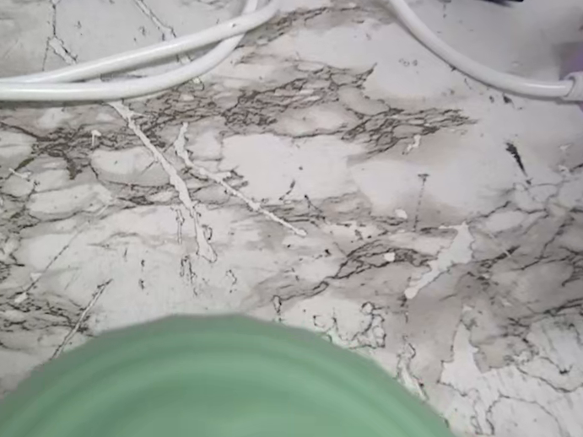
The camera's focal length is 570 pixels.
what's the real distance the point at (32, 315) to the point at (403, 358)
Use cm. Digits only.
13.0
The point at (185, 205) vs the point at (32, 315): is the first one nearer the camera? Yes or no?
No.
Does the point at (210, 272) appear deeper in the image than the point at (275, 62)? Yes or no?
No.
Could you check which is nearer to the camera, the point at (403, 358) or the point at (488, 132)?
point at (403, 358)
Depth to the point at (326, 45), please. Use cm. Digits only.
31.3
